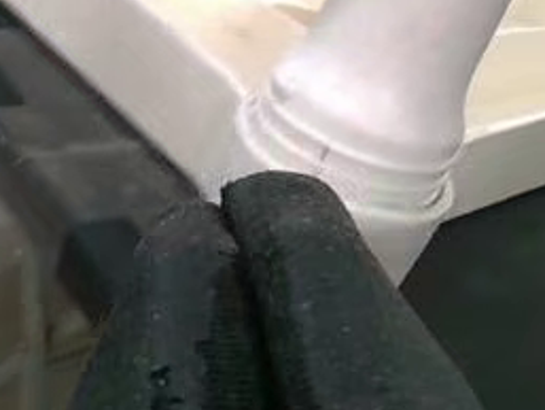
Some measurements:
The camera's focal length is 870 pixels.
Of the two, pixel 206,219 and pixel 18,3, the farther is pixel 18,3.
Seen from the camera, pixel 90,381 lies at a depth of 6.9 cm.
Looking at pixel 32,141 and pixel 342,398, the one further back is pixel 32,141.
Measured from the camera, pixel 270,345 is 6.9 cm away.
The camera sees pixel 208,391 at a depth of 6.5 cm.
